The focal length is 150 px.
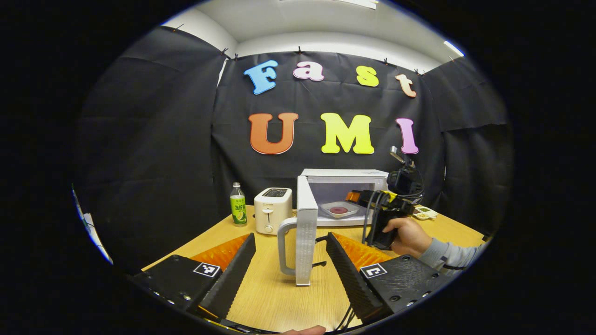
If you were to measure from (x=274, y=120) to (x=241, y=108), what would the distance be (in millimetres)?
257

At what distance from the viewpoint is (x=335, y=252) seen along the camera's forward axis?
118 mm

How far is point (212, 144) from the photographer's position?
874 mm

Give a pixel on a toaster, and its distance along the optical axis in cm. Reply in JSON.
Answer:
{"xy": [272, 210], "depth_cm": 47.0}

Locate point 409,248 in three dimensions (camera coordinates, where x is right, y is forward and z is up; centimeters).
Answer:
(22.7, 19.5, -17.8)

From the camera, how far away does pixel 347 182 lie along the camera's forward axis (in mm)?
516

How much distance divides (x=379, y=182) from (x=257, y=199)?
449mm

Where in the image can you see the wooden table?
(279, 298)

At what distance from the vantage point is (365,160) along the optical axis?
0.858m

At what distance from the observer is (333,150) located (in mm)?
876

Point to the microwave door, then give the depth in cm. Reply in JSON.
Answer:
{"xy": [305, 232], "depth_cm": 19.7}

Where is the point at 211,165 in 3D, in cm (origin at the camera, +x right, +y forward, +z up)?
(-55.9, 85.8, 3.9)

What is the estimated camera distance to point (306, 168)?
2.890ft

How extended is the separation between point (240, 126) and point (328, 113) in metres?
0.573

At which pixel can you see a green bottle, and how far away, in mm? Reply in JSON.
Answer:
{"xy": [237, 210], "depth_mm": 519}

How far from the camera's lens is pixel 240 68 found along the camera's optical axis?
841 mm

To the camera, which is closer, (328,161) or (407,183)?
(407,183)

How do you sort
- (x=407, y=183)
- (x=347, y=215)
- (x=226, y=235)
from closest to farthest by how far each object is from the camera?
(x=407, y=183), (x=226, y=235), (x=347, y=215)

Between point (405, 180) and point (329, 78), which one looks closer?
point (405, 180)

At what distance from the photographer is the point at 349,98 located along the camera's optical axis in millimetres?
863

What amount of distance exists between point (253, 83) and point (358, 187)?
3.289 feet
